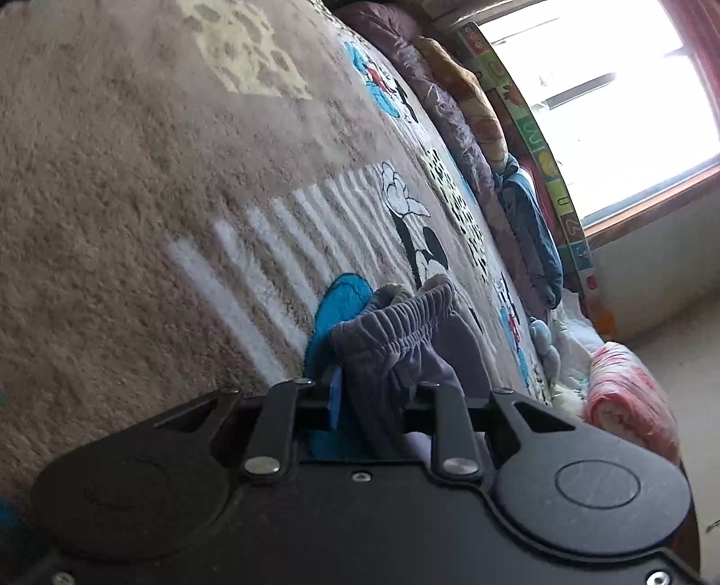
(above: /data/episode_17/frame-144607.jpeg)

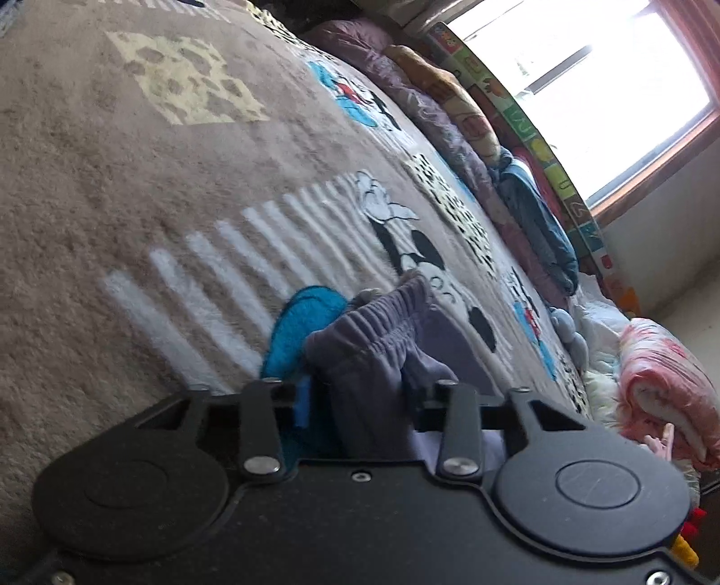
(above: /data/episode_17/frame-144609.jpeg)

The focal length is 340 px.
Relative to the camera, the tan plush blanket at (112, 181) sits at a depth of 4 inches.
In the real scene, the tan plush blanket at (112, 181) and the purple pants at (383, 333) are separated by 6 inches, point to point.
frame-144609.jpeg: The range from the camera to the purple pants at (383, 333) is 6 inches.
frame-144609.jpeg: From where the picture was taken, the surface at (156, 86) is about 6 inches away.
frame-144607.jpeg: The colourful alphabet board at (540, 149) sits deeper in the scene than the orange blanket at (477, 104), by 10 inches.
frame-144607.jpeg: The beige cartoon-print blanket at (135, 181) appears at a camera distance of 4 inches.
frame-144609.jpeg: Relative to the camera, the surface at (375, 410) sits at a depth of 5 inches.
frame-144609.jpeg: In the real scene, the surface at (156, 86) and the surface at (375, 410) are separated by 9 inches, point to point.
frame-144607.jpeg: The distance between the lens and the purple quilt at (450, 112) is 38 inches.
